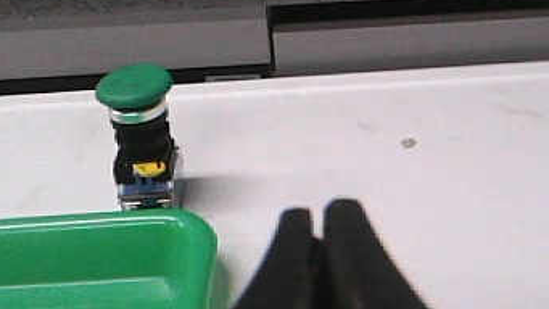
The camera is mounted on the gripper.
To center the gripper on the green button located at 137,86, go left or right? left
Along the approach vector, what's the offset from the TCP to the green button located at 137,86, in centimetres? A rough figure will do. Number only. 27
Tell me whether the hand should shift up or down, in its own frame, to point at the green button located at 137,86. down
